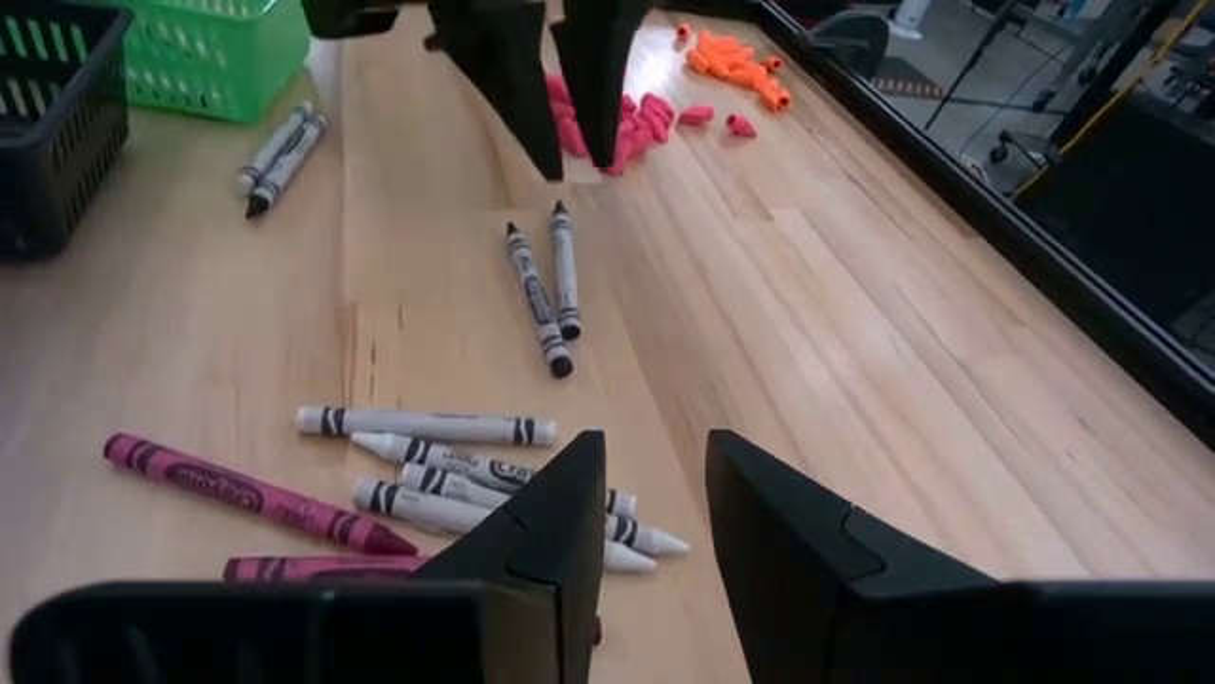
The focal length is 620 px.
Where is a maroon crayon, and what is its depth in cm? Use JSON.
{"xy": [297, 512], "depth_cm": 17.0}
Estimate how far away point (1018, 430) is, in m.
0.274
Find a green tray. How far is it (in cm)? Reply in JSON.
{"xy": [217, 50], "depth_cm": 27.3}
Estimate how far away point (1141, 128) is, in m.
1.734
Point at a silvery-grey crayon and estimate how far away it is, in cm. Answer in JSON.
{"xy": [555, 348], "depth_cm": 23.5}
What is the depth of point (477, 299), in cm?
25.4
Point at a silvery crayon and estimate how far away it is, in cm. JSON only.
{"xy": [496, 474], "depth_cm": 19.2}
